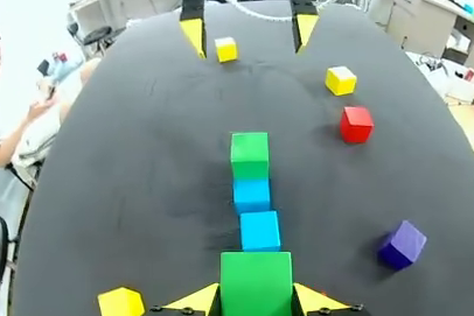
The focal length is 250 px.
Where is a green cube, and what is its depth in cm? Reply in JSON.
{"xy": [255, 283], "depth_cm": 9.9}
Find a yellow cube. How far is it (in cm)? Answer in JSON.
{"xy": [119, 308], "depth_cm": 16.6}
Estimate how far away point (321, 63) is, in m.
0.360
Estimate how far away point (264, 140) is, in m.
0.203
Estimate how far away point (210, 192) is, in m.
0.249
